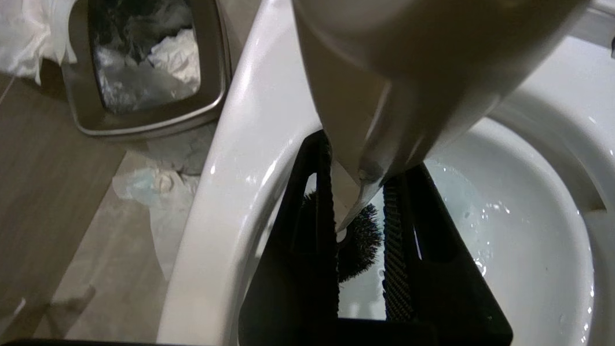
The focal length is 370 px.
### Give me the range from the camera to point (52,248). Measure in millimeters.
638 mm

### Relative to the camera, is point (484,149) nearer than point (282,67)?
No

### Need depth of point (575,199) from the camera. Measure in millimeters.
311 mm

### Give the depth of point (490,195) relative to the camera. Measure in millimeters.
379 mm

